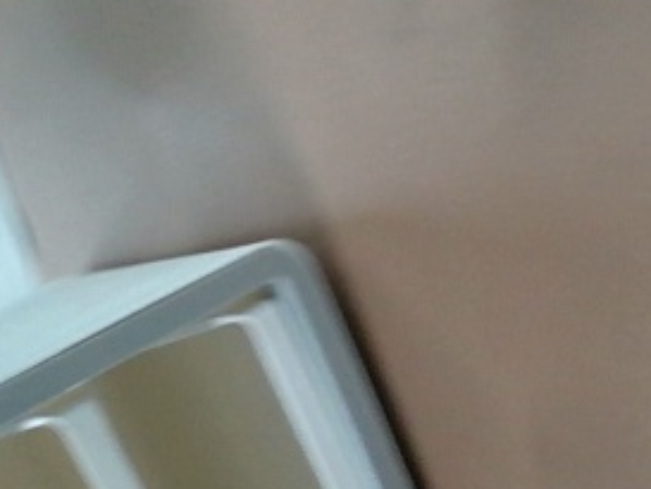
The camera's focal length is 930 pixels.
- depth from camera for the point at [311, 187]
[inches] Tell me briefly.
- 12.0in or so.
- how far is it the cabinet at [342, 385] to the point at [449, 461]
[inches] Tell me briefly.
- Best guess: 1.7in.
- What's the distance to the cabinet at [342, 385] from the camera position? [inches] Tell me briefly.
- Maybe 12.2in.
